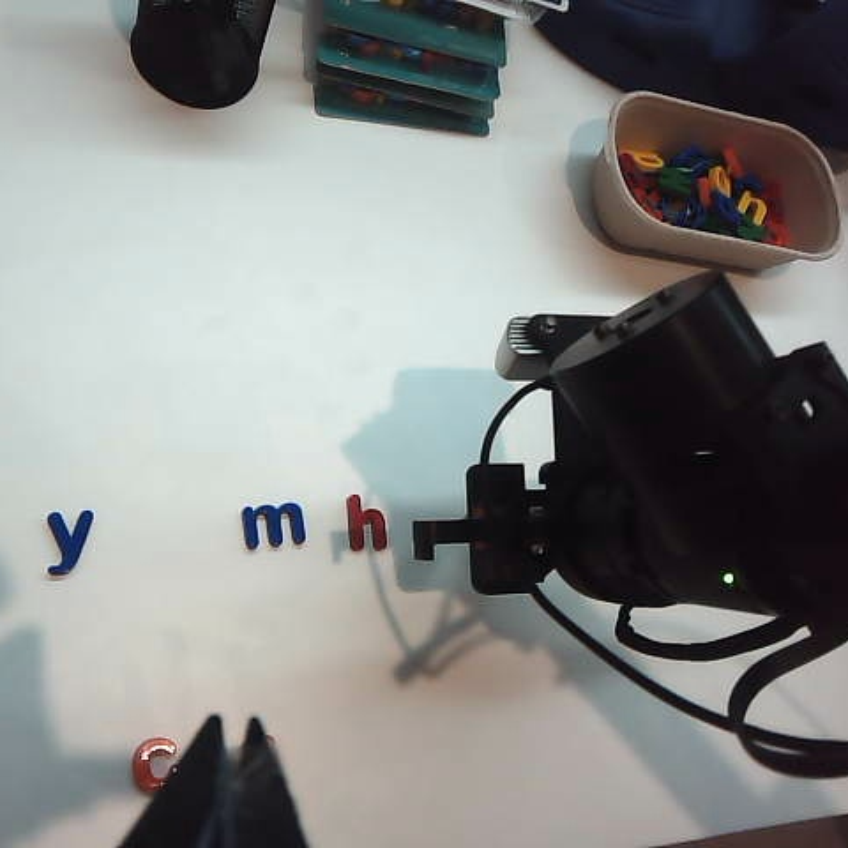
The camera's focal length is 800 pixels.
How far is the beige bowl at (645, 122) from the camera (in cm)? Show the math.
Real span ≈ 11.5 cm
Opposite edges: (703, 261), (739, 114)
Apparent span = sqrt((739 - 703)^2 + (261 - 114)^2) = 151 px
Distance from the camera = focal length * real span / apparent span = 800 * 11.5 / 151 = 60.9 cm
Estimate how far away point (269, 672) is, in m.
0.42
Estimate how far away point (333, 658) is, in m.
0.43
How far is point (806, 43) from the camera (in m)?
0.56
